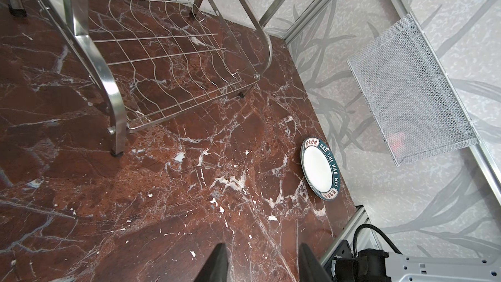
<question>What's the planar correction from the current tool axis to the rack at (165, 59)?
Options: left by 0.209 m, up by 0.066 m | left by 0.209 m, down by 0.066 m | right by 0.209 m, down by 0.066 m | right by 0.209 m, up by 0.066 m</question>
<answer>left by 0.209 m, up by 0.066 m</answer>
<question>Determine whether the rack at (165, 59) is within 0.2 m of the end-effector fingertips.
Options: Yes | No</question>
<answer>No</answer>
